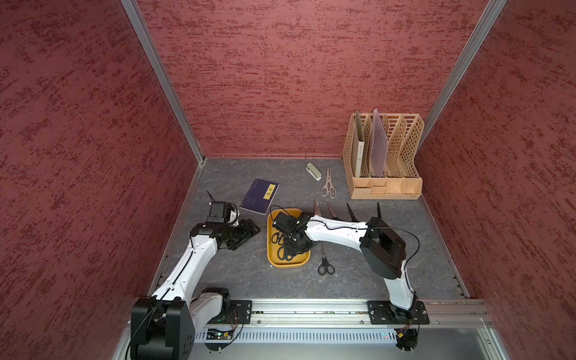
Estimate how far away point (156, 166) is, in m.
0.877
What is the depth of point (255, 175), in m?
1.162
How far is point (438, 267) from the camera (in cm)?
86.3
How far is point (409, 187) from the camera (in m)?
1.079
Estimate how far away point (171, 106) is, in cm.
98.0
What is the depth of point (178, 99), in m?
0.990
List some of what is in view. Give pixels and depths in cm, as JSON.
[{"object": "small grey handled scissors", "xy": [325, 267], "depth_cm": 85.3}, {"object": "pink handled scissors", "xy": [329, 189], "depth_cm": 108.4}, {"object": "beige plastic file organizer", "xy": [379, 153], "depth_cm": 104.8}, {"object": "grey folder in organizer", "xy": [378, 152], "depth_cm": 104.7}, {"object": "dark blue book", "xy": [258, 199], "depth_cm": 104.6}, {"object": "beige stapler", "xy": [310, 168], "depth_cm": 114.7}]
